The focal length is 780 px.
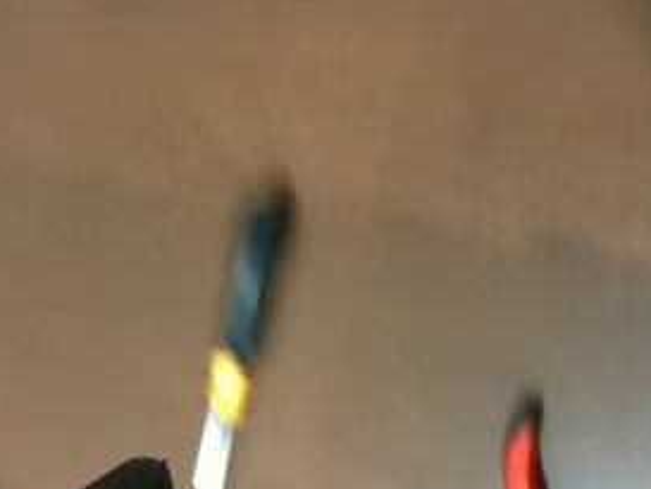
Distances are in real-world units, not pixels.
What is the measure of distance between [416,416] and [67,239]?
213mm

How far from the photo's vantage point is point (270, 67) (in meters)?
0.367

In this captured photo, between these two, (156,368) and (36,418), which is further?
(36,418)

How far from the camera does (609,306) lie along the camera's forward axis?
11.07 inches

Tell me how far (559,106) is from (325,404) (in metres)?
0.161

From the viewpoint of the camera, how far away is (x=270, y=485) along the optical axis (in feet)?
1.167

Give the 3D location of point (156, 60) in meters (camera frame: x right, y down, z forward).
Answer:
(-0.082, -0.092, 0.403)

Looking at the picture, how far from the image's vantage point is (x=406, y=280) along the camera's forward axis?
0.325m

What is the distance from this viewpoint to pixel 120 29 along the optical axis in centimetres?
41.6

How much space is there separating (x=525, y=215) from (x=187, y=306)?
0.563ft

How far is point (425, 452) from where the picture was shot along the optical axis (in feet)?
1.041

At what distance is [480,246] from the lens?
1.015 feet

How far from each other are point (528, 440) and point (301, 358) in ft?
0.358

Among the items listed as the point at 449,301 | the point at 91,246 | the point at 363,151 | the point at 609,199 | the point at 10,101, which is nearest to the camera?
the point at 609,199

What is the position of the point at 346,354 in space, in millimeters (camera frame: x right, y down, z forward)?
(10, 47, 339)

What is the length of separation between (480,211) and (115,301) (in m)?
0.197

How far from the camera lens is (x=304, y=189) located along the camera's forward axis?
35.4cm

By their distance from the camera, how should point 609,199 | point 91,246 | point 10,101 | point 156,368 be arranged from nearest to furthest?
1. point 609,199
2. point 156,368
3. point 91,246
4. point 10,101

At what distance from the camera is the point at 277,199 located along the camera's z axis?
361 mm

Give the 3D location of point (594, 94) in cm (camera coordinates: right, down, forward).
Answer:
(10.4, -5.8, 28.7)

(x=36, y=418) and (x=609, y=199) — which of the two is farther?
(x=36, y=418)

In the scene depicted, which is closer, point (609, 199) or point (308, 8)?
point (609, 199)

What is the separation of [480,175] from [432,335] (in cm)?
6.9
